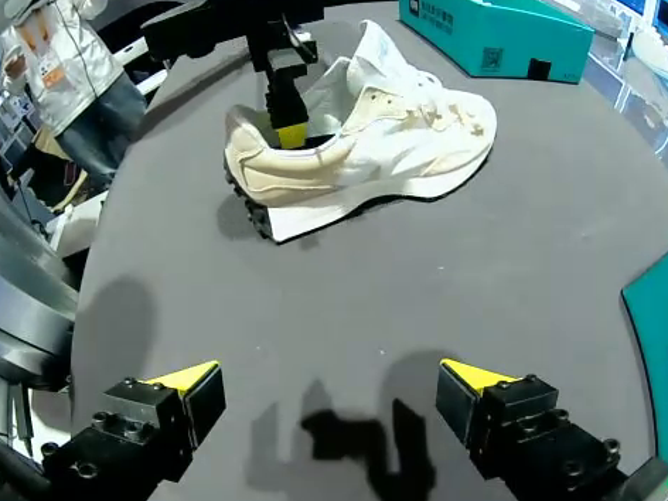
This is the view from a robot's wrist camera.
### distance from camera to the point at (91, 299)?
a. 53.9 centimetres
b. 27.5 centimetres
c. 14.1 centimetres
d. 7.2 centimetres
b.

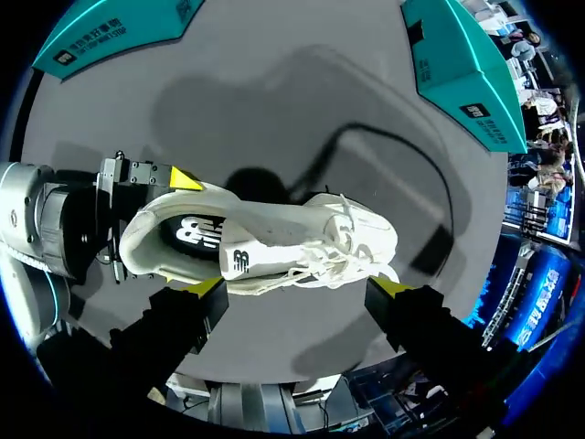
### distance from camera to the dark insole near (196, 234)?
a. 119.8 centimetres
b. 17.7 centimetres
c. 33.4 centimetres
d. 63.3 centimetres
b.

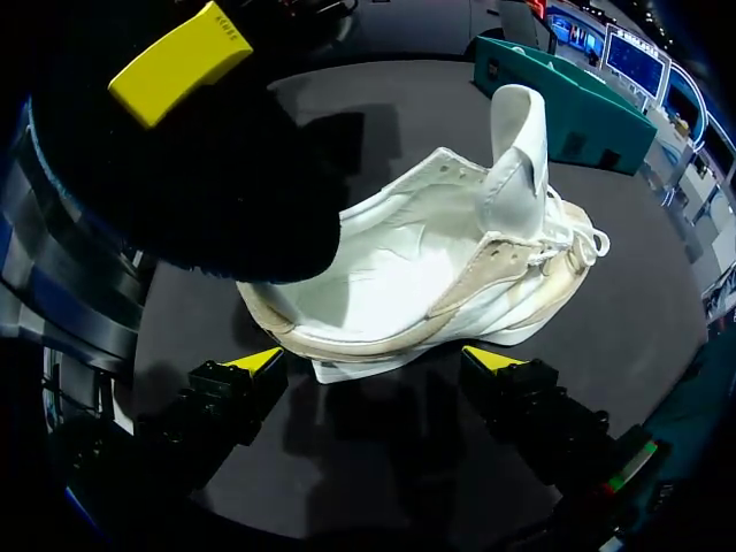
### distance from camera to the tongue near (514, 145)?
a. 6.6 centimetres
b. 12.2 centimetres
a.

